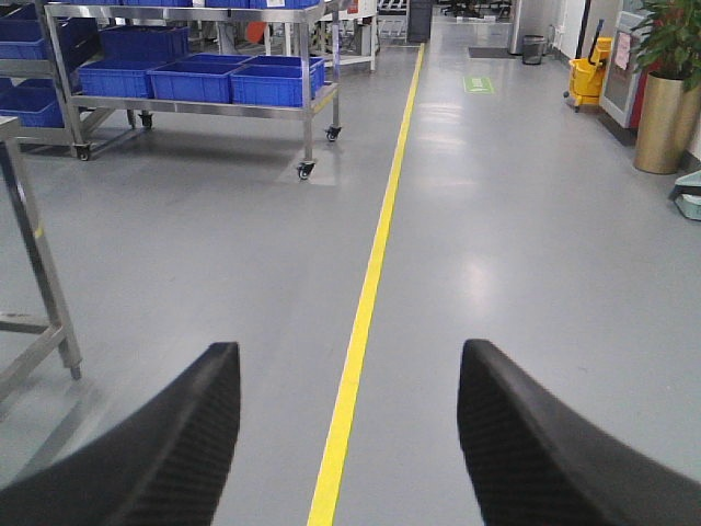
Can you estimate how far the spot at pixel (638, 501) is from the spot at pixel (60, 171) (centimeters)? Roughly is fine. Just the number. 357
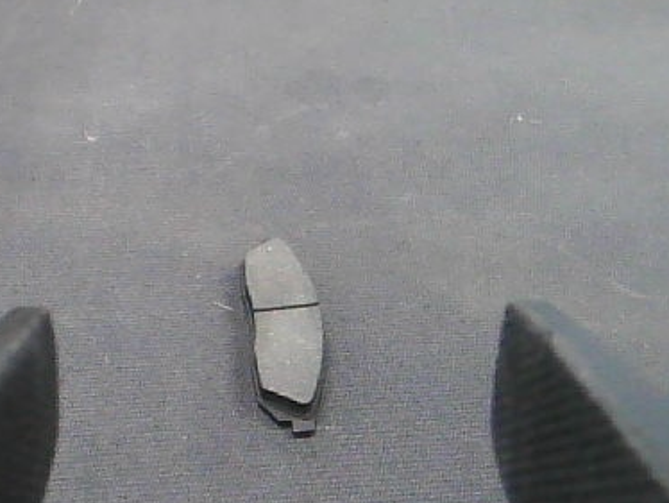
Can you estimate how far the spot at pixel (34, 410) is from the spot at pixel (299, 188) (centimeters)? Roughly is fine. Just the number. 41
